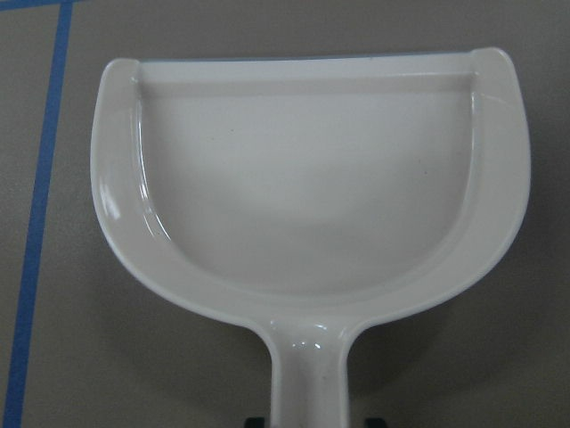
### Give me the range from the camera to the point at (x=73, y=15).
about 317 mm

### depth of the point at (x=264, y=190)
about 249 mm

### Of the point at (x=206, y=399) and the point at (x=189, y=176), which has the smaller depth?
the point at (x=206, y=399)

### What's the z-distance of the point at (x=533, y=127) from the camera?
about 265 mm

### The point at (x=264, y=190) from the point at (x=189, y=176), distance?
about 48 mm

